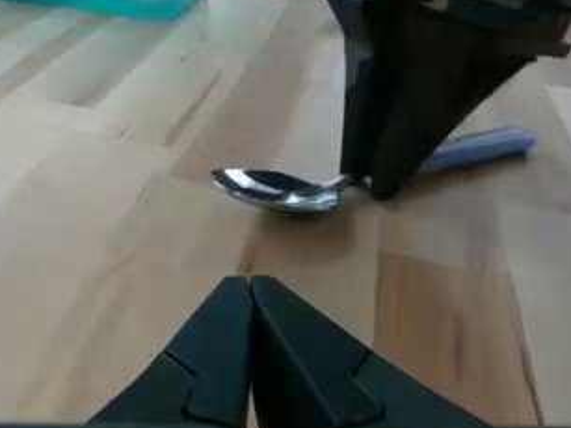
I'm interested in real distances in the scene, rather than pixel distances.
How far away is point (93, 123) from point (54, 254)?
93 millimetres

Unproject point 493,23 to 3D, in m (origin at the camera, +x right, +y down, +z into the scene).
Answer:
(0.063, -0.059, 0.195)

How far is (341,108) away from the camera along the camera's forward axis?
1.014 feet

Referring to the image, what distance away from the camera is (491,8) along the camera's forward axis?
7.65 inches

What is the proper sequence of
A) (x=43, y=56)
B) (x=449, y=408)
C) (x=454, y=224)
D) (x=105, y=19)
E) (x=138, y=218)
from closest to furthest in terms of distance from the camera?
1. (x=449, y=408)
2. (x=138, y=218)
3. (x=454, y=224)
4. (x=43, y=56)
5. (x=105, y=19)

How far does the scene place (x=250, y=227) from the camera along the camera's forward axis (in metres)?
0.215

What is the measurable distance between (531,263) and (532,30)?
0.260 ft

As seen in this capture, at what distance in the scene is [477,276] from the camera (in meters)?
0.211

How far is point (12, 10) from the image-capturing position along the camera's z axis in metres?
0.377

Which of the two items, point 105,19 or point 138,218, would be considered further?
point 105,19

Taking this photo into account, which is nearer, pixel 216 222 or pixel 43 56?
pixel 216 222

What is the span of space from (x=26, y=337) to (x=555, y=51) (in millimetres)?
178

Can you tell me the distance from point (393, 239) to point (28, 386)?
13.2cm

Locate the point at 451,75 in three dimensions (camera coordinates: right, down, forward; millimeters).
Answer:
(54, -46, 210)

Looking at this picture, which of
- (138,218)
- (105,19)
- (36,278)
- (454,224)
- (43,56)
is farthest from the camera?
(105,19)

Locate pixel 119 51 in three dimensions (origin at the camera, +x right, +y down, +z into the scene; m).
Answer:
(-0.097, -0.095, 0.340)

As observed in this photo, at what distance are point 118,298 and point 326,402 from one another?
0.123m

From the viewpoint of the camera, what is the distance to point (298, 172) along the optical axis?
252 millimetres

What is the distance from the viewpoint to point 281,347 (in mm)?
79

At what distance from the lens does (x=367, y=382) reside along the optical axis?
0.069 meters

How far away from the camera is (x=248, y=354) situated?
0.077 m

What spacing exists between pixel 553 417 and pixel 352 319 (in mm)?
56

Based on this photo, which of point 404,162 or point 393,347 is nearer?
point 393,347
